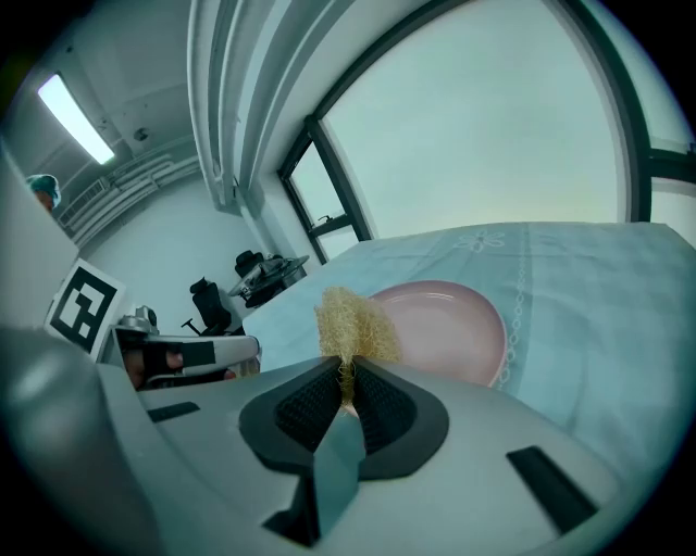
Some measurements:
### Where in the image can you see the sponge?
(356,323)

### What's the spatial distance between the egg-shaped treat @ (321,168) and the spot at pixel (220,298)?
not in the image

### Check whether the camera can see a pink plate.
yes

